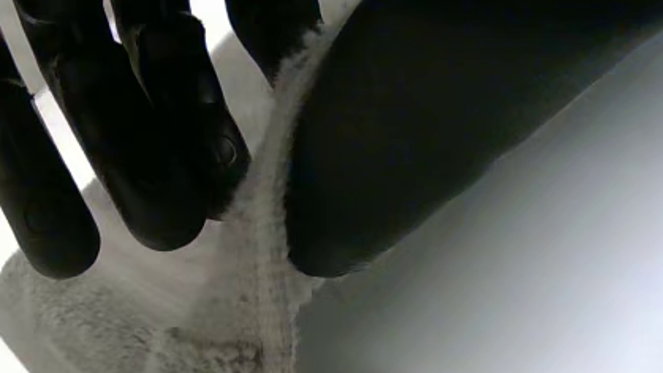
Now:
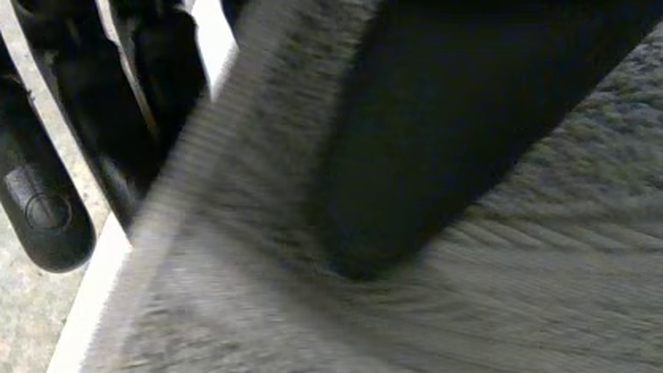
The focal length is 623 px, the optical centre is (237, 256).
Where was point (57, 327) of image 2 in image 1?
out of view
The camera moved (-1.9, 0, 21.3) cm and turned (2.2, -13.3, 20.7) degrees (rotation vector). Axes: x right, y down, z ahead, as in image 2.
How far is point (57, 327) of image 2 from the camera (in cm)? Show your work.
Match in image 1: out of view, so can't triangulate
Estimated depth: about 48.9 cm
